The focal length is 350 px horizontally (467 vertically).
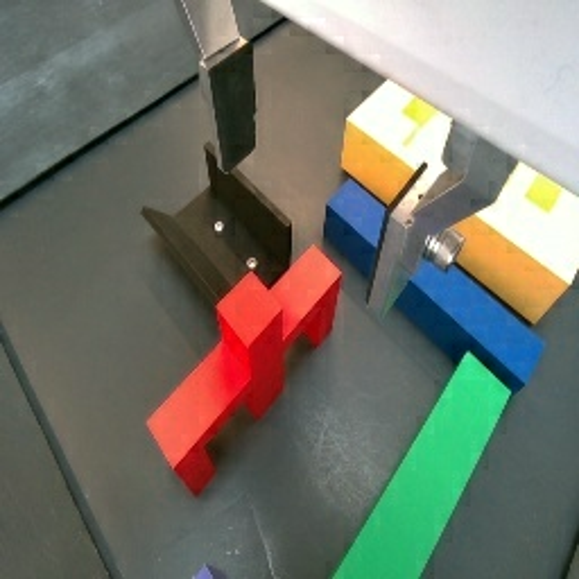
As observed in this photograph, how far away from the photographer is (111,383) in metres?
0.302

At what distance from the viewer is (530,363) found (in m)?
0.271

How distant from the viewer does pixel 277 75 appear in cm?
49.9

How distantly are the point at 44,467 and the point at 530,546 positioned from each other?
14.06 inches

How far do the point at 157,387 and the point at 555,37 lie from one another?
0.304 metres

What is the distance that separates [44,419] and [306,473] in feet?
0.715

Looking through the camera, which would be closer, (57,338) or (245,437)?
(245,437)

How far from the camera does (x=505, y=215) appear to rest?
1.027 ft

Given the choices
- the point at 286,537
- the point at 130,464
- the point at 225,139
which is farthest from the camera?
the point at 130,464

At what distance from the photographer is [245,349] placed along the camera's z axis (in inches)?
8.37

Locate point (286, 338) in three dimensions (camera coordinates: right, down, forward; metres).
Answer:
(0.002, 0.026, 0.248)

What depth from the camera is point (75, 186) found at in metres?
0.404

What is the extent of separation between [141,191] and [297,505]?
30.1 cm

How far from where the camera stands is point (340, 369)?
0.308 meters

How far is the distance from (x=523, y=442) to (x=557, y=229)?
0.142 meters

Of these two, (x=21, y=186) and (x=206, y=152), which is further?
(x=21, y=186)

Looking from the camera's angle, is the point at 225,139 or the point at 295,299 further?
the point at 295,299

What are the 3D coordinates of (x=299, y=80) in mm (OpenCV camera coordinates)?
(23, -221, 495)

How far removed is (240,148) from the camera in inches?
6.33

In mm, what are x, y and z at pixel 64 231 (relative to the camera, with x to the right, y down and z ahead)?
(-234, -46, 374)

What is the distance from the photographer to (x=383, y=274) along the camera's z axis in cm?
11.6

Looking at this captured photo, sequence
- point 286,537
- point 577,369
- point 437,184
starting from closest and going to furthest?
point 437,184 → point 286,537 → point 577,369

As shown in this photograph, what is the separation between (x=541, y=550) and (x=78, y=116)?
0.549 meters
